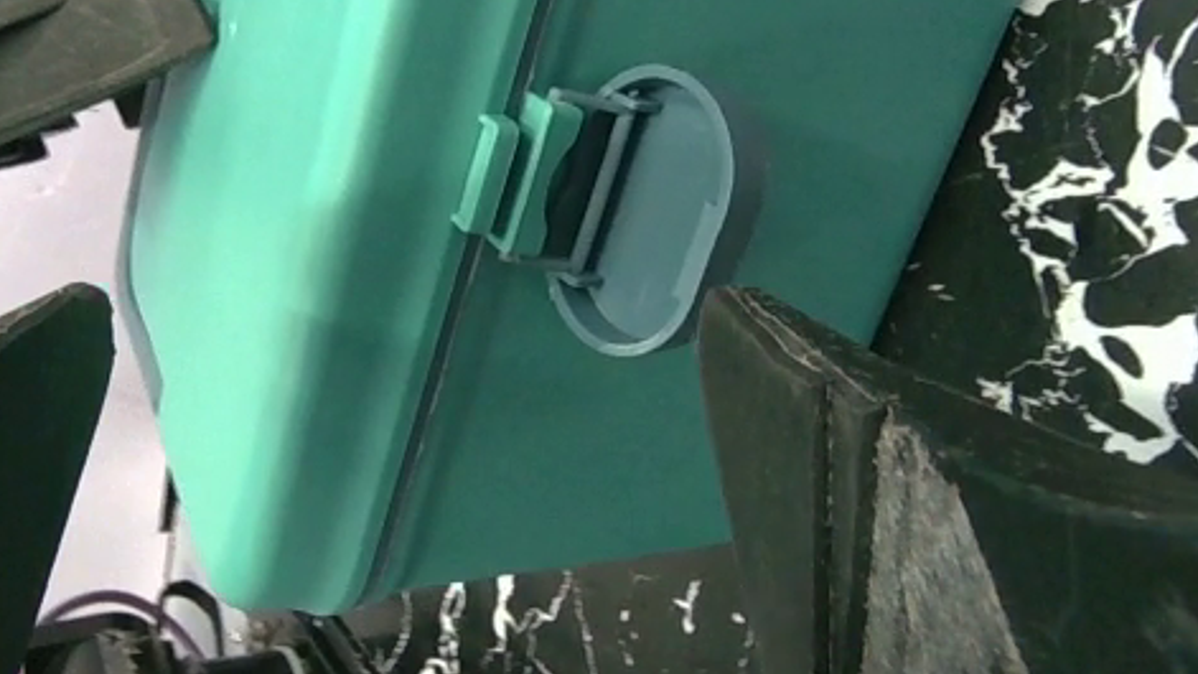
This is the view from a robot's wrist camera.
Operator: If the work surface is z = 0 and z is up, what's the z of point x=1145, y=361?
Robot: roughly 0.0 inches
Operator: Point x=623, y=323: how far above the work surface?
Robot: roughly 4.0 inches
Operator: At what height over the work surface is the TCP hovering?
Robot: roughly 5.8 inches
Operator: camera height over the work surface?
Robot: roughly 8.5 inches
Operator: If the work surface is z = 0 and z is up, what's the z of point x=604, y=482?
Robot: roughly 2.9 inches
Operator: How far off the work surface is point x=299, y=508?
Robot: roughly 5.7 inches
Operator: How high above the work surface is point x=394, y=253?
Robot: roughly 5.5 inches
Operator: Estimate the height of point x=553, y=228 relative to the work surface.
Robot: roughly 4.5 inches
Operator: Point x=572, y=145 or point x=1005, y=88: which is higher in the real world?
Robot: point x=572, y=145
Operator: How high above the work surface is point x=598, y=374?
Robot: roughly 3.4 inches
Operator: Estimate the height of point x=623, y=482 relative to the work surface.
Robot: roughly 2.6 inches
